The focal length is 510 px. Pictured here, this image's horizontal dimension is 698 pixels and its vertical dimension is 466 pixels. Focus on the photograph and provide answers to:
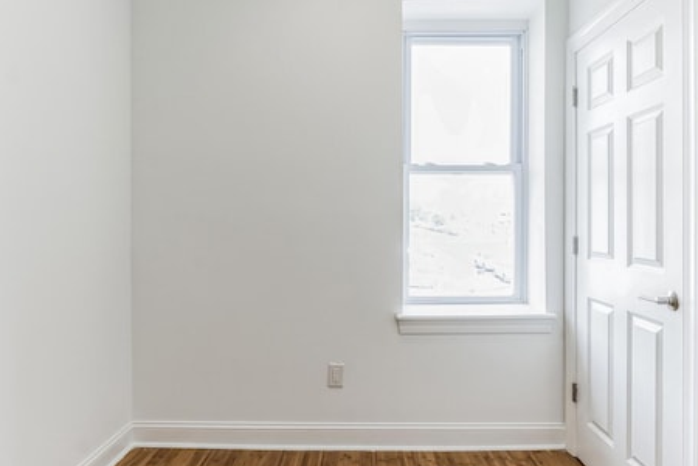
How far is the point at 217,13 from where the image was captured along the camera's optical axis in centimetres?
260

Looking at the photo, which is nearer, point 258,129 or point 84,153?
point 84,153

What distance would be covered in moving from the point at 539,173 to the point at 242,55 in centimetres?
166

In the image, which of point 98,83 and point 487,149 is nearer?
point 98,83

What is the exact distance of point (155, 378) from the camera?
2.64 m

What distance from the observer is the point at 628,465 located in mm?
1989

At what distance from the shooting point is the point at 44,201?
6.29 ft

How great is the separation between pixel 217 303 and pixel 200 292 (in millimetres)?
105

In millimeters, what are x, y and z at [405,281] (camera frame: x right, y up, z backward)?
(318, -273, -2829)

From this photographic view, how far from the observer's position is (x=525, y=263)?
9.28ft

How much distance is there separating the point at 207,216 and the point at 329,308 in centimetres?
79

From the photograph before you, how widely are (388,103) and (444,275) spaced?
101cm

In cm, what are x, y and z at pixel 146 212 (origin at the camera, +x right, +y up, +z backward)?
(-104, 11, -263)

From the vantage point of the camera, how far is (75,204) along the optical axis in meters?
2.13

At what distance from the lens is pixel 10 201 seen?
174cm

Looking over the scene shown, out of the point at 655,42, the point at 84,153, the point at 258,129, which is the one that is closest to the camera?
the point at 655,42

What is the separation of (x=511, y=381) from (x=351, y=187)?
129 centimetres

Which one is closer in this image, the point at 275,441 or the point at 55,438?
the point at 55,438

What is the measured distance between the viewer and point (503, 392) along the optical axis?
2.58 meters

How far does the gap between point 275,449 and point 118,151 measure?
1683 millimetres

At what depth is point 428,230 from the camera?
2.86 meters

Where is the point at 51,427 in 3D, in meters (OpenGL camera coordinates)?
(-1.14, -0.75, -1.97)

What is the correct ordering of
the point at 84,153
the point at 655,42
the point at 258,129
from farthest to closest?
the point at 258,129
the point at 84,153
the point at 655,42
